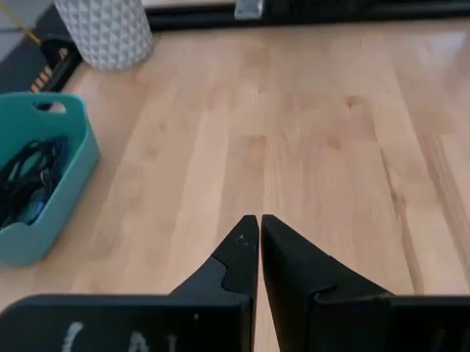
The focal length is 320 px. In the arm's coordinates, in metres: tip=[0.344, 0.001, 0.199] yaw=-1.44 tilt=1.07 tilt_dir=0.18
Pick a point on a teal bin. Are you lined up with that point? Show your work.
Teal bin: pixel (7, 122)
Where the gripper would land, going straight down: below the picture
Error right in the picture ≈ -0.311 m
Error up in the picture ≈ 0.263 m
Picture right, in the arm's axes = (cos(yaw), sin(yaw)) = (cos(-1.44), sin(-1.44)) = (0.130, -0.991)
Picture up, in the arm's axes = (-sin(yaw), cos(yaw)) = (0.991, 0.130)
Move = error right * picture right + error up * picture up = -0.311 * (0.130, -0.991) + 0.263 * (0.991, 0.130) = (0.220, 0.342) m
Target = tip + move = (0.344, 0.001) + (0.220, 0.342) = (0.564, 0.343) m
Length of the move = sqrt(0.220^2 + 0.342^2) = 0.407 m
Lined up (within 0.02 m)? 0.407 >= 0.02, so no
